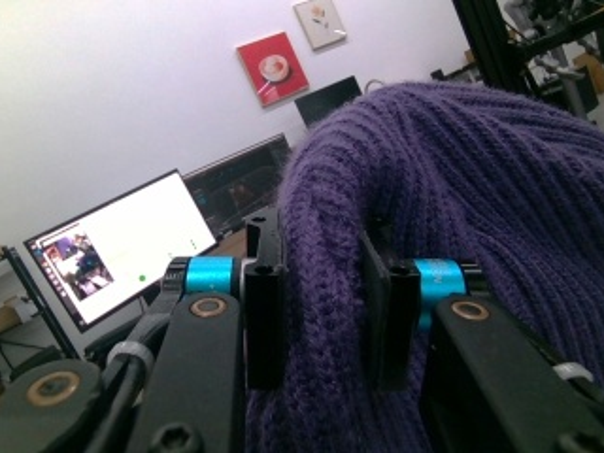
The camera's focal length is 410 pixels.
[request] What's the 3D distance the spot at (125, 151) to the spot at (287, 365)? I need it in centimeters.
[reply] 298cm.
[request] What's the 3D distance the spot at (70, 210) to the spot at (433, 284)? I need it in centimeters.
[reply] 295cm.
[request] What's the 3D distance the spot at (174, 70) to the spot at (72, 138)? I need it in centimeters.
[reply] 87cm.
[request] Can you tell how far the spot at (72, 138) is from the camera? I need it in centimeters.
[reply] 262cm.
